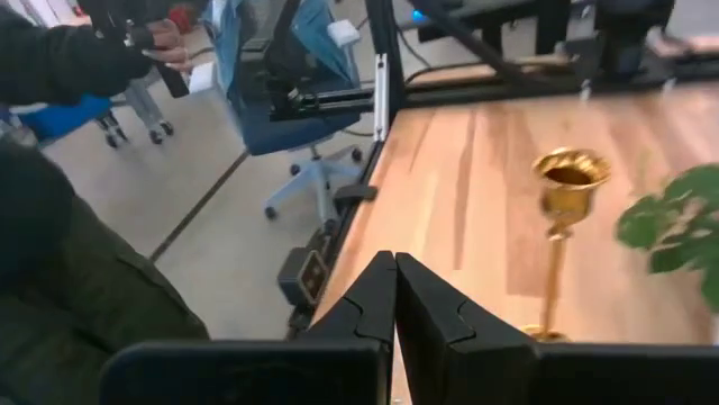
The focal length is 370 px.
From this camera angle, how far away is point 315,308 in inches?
14.69

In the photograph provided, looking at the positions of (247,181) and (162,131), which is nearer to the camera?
(247,181)

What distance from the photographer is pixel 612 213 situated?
385 mm

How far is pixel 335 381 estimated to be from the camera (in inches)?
1.39

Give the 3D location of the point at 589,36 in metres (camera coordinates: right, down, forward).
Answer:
(0.420, -0.307, 0.662)

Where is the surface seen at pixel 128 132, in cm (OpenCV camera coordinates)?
(-211.4, -65.8, 330.7)

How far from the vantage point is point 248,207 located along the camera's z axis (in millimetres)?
2022

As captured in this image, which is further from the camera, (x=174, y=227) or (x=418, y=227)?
(x=174, y=227)

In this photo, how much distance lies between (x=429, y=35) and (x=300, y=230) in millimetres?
1124

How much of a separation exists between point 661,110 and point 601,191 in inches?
7.85

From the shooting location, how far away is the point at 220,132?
289.4cm

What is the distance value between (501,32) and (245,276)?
4.403ft

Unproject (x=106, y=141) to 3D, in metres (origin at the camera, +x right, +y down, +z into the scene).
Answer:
(-2.285, -0.567, 3.255)

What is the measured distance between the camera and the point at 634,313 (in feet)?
0.989

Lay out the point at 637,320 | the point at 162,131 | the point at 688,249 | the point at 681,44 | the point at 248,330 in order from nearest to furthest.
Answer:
the point at 688,249
the point at 637,320
the point at 681,44
the point at 248,330
the point at 162,131

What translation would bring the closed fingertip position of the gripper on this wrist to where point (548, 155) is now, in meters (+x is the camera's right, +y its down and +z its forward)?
(0.085, -0.043, 0.075)

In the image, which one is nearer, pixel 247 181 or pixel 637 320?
pixel 637 320

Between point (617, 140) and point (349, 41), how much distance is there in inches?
45.21

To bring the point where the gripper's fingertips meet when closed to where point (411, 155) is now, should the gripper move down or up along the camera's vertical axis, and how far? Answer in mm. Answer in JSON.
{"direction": "up", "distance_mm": 93}

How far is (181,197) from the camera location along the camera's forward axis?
2277mm

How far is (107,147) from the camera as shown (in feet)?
10.340

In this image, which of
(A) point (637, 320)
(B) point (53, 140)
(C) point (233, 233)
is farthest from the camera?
(B) point (53, 140)

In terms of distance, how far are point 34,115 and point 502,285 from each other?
122.76 inches

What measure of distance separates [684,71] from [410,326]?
27.01 inches

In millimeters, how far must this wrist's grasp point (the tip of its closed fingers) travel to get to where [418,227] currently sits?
334

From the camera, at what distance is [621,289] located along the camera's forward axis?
0.319 metres

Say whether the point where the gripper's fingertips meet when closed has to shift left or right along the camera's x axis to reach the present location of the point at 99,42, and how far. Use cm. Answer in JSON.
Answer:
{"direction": "left", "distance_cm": 39.5}
